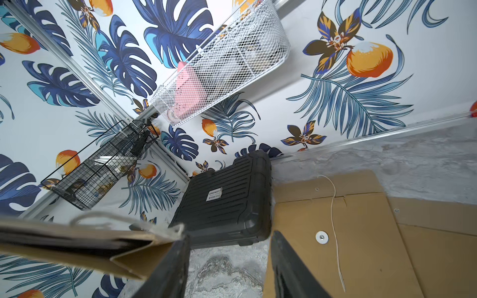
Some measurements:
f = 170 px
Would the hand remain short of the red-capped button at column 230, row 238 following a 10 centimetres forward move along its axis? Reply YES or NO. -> This image doesn't seem to have a red-capped button in it.
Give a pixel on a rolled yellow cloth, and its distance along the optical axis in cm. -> I don't see any rolled yellow cloth in this image.
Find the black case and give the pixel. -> column 226, row 201
